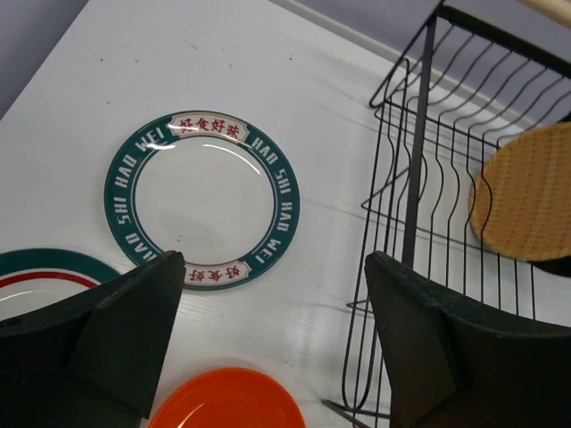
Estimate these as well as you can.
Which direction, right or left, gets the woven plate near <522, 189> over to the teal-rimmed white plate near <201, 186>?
left
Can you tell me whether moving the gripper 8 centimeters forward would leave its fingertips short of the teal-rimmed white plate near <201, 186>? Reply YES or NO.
YES
